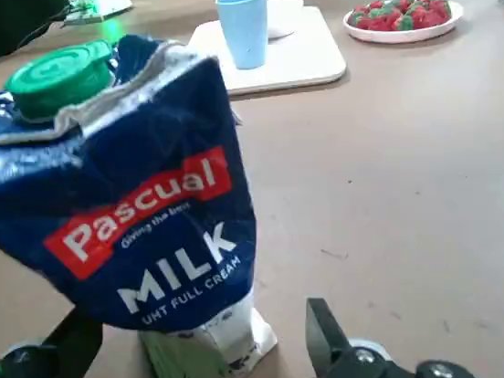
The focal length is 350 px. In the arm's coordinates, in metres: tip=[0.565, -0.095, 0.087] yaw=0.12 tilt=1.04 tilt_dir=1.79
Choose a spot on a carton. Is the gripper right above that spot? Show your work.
Carton: pixel (143, 214)
Spot straight below the gripper: (206, 301)
Error right in the image ≈ -0.004 m
Error up in the image ≈ -0.016 m, after correcting for the viewing angle (in raw pixels, the point is above the landing spot)
Image right, in the arm's axes = (cos(yaw), sin(yaw)) = (cos(0.12), sin(0.12)) = (0.993, 0.120)
Image up, in the arm's axes = (-sin(yaw), cos(yaw)) = (-0.120, 0.993)
Move = error right · image right + error up · image up = -0.004 · (0.993, 0.120) + (-0.016) · (-0.120, 0.993) = (-0.002, -0.016) m
Target = tip + move = (0.565, -0.095) + (-0.002, -0.016) = (0.563, -0.111) m
Length of the move = √((-0.002)² + (-0.016)²) = 0.016 m
Lined up (within 0.02 m)? 0.016 < 0.02, so yes
